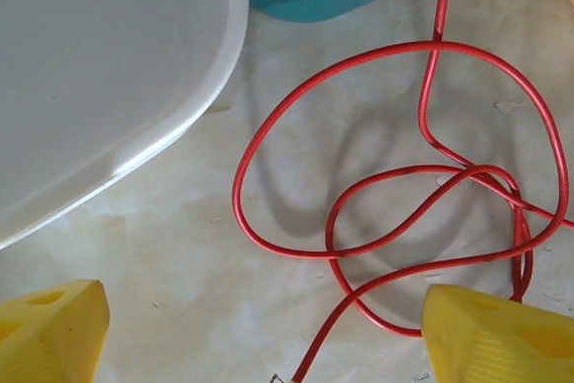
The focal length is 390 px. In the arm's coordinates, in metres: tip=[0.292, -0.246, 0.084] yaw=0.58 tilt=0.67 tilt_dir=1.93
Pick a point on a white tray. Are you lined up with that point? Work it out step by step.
White tray: at (70, 69)
Where the gripper would land if lowered vertically: (235, 275)
Offset right in the image ≈ -0.073 m
Offset up in the image ≈ 0.085 m
Image right, in the arm's axes = (cos(yaw), sin(yaw)) = (cos(0.58), sin(0.58)) = (0.836, 0.548)
Image up, in the arm's axes = (-sin(yaw), cos(yaw)) = (-0.548, 0.836)
Move = offset right × image right + offset up × image up = -0.073 × (0.836, 0.548) + 0.085 × (-0.548, 0.836) = (-0.108, 0.031) m
Goal = tip + move = (0.292, -0.246) + (-0.108, 0.031) = (0.184, -0.215) m
Distance to move = √((-0.108)² + 0.031²) = 0.112 m
Lined up (within 0.02 m)? 0.112 ≥ 0.02, so no
